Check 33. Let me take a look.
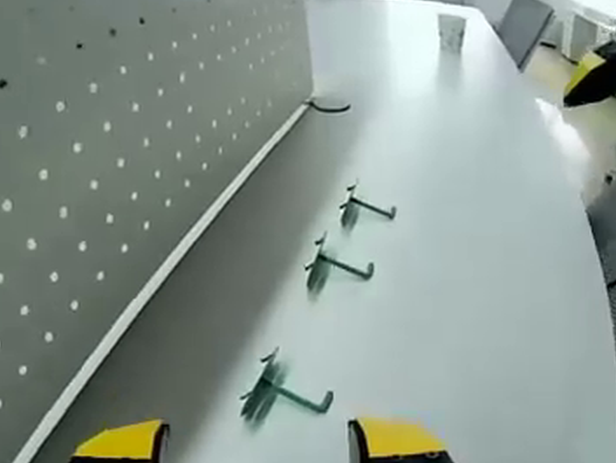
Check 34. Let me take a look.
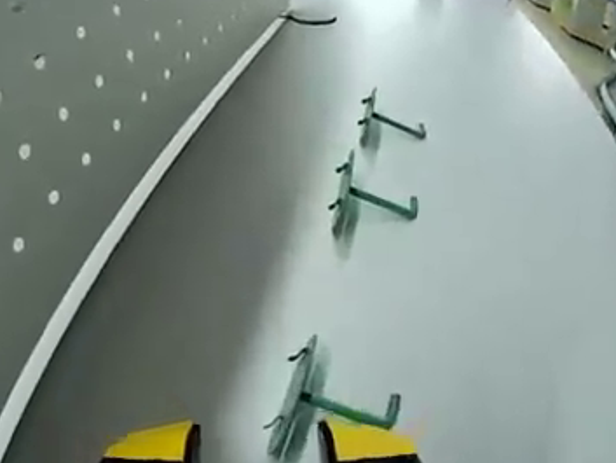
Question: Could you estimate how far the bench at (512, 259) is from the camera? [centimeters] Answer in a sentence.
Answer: That's 16.7 centimeters.

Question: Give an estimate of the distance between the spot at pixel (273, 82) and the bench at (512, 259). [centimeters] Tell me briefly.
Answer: Around 20.7 centimeters, point to point.

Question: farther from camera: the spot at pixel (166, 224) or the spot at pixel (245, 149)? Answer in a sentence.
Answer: I think the spot at pixel (245, 149).

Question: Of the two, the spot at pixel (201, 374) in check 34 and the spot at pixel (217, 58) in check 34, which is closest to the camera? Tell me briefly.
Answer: the spot at pixel (201, 374) in check 34

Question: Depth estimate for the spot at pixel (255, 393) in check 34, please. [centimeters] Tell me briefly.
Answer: Roughly 12.7 centimeters from the viewpoint.

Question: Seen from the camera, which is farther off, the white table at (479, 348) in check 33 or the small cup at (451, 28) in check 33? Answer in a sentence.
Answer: The small cup lies farther out.

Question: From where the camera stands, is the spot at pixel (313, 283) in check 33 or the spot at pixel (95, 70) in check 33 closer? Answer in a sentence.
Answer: That would be the spot at pixel (95, 70) in check 33.

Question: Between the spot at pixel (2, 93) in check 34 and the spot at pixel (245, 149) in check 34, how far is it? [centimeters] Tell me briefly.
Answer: Straight line: 14.3 centimeters.

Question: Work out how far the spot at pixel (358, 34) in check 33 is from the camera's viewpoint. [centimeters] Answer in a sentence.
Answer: The camera is 83.7 centimeters from the spot at pixel (358, 34) in check 33.

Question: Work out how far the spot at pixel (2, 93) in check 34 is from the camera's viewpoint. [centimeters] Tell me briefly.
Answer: Depth: 8.7 centimeters.

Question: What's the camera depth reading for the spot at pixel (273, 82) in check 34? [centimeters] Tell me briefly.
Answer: Maybe 26.9 centimeters.

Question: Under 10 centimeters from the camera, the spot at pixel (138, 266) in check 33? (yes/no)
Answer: no

